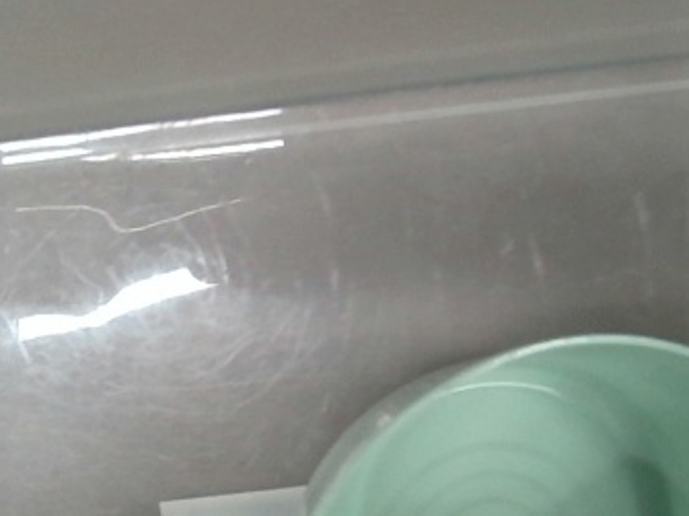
How far does the spot at pixel (613, 1) lie from the point of view of this shot, in millimetres? Answer: 157 millimetres
How far does the spot at pixel (270, 317) lie from the point of view of this shot, in millimetres? Answer: 195 millimetres
How far does the spot at pixel (237, 292) lie from the point of view of this shot, in millimetres? Answer: 195 millimetres
How far does the spot at pixel (112, 124) lie from the point of view of this shot, in millimetres? Answer: 193 millimetres
How far does the spot at pixel (687, 358) lie from the point of view of this shot, in millimetres? Answer: 144 millimetres
How far does the spot at pixel (572, 508) lie from the point of view of this shot, in millimetres? Answer: 181 millimetres
If I'm looking through this camera, how far away is the spot at pixel (622, 9), in millimetres? Answer: 164 millimetres
need distance the spot at pixel (270, 317) to the spot at pixel (622, 9)
In millimetres, please. Answer: 101 millimetres
